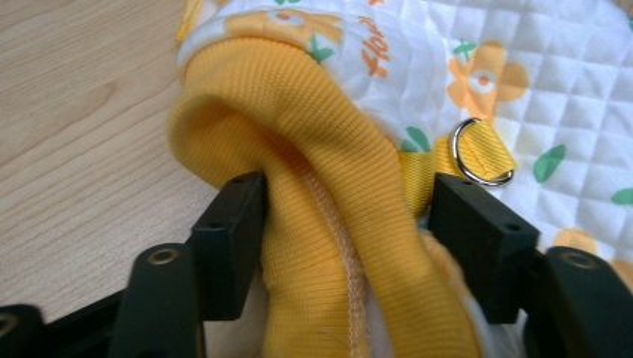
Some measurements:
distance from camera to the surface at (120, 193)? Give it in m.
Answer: Approximately 0.110 metres
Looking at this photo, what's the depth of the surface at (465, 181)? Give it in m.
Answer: Approximately 0.087 metres
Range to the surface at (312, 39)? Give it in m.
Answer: Approximately 0.081 metres
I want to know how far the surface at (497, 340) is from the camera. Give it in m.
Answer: Approximately 0.068 metres
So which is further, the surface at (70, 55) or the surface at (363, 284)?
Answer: The surface at (70, 55)
